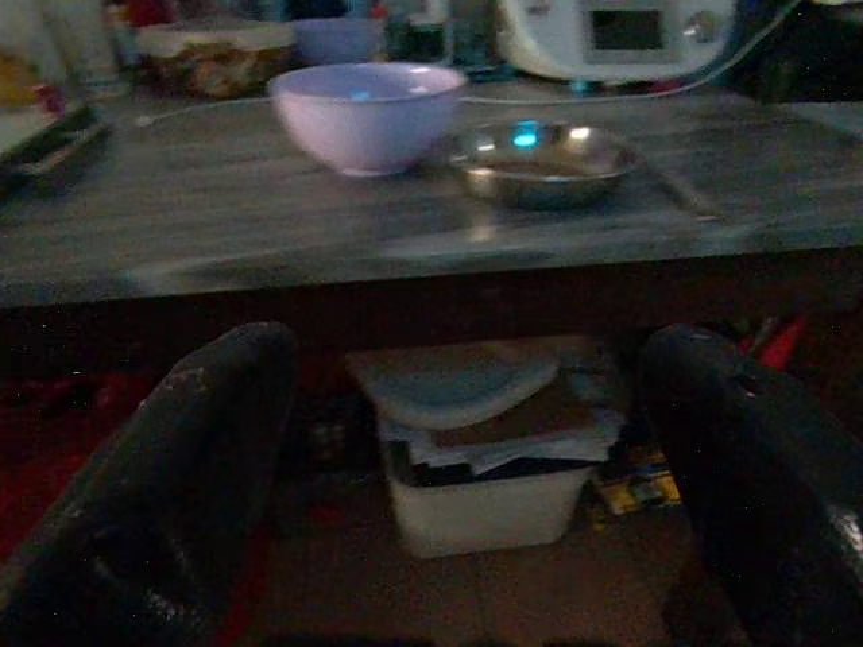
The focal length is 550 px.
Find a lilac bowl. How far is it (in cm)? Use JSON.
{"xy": [366, 115], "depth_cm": 36.3}
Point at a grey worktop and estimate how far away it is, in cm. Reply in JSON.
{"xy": [204, 204], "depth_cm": 35.1}
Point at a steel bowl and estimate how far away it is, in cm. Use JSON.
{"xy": [542, 161], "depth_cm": 40.5}
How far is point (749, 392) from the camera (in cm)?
7.2
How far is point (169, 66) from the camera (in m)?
0.619
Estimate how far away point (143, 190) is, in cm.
37.1
